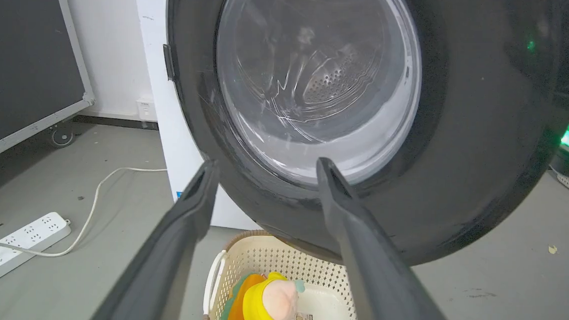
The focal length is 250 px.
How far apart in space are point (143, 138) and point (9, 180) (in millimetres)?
484

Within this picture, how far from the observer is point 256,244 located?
1.715 ft

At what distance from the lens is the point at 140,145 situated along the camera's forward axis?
1037mm

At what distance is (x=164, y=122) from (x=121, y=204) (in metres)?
0.429

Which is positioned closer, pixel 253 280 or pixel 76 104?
pixel 253 280

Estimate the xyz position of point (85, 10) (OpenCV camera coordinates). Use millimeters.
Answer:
(-792, -596, 876)

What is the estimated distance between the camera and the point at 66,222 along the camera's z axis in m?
0.643

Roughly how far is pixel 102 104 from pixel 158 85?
919 mm

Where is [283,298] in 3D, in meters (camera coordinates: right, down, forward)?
(-0.003, 0.236, 0.419)

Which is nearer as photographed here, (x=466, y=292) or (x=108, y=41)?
(x=466, y=292)

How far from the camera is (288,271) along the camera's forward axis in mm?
565

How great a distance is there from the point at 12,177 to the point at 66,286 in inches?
24.38

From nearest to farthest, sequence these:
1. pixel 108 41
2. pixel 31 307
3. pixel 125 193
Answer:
pixel 31 307 < pixel 125 193 < pixel 108 41

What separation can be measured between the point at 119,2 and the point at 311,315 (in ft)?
3.953

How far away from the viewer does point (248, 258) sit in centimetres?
53.4

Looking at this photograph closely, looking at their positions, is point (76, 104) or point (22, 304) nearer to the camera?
point (22, 304)

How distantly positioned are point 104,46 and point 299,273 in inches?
45.20

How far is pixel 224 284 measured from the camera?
1.543 ft

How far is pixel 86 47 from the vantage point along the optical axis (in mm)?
957

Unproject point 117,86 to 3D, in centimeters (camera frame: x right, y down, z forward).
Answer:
(-76.1, -33.5, 104.8)

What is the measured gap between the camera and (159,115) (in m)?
0.489

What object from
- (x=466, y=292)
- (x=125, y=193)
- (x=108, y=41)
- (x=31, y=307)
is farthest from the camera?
(x=108, y=41)

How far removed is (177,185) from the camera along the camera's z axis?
59.2 cm
